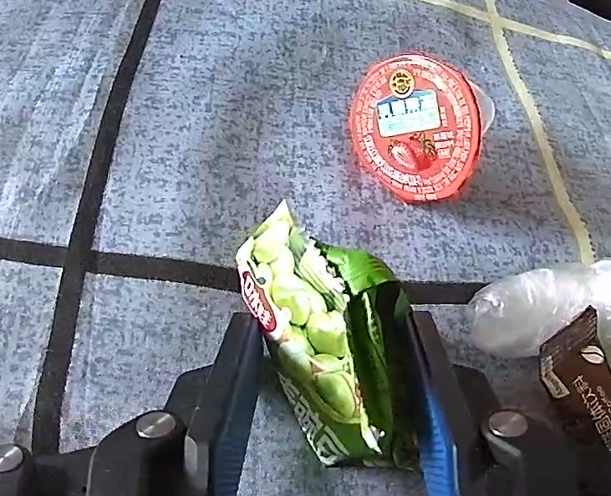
[request] 0.09m: is the spot at pixel (365, 101) farther than that from the camera?
[reply] yes
[request] what is distance of the spot at pixel (499, 493) to the camera
Roughly is fine.
[reply] 0.07m
[request] Depth estimate for the spot at pixel (24, 366), please. Roughly is fine.
[reply] 0.11m
[request] Give me the range from the camera to the spot at pixel (595, 355). Roughly is fine.
[reply] 0.13m
[request] Give me the depth of the spot at pixel (496, 333). Roughly is fine.
[reply] 0.14m
[request] Camera distance of the spot at pixel (358, 417)? Roughly is fine.
[reply] 0.10m
